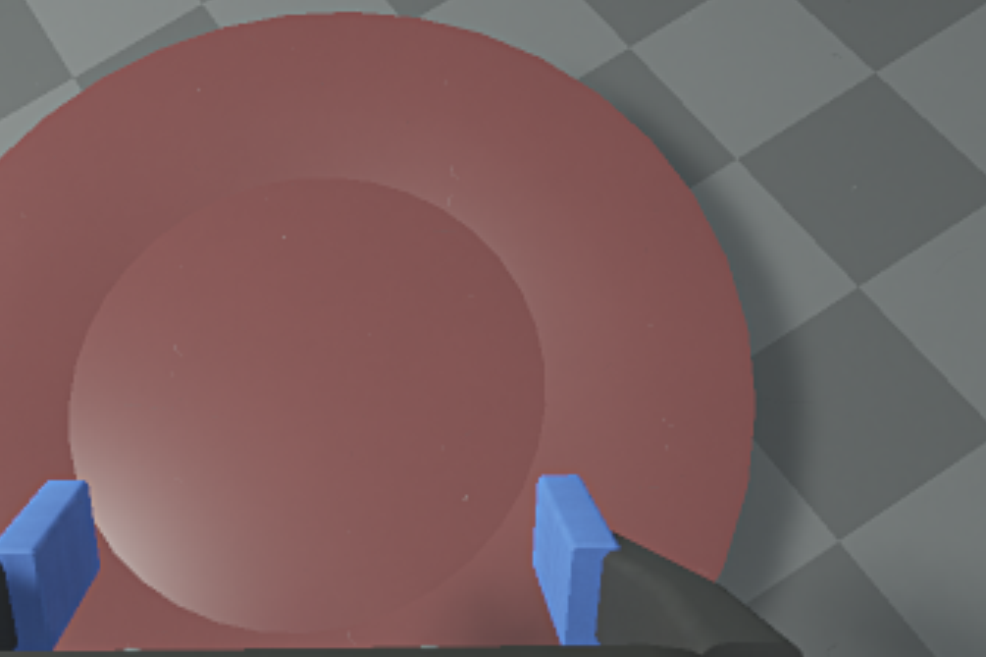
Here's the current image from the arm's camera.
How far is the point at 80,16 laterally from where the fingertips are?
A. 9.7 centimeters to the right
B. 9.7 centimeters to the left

B. 9.7 centimeters to the left

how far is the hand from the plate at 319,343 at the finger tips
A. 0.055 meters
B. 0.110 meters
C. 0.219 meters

B. 0.110 meters

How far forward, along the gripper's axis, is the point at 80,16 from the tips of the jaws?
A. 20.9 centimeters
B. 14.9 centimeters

A. 20.9 centimeters

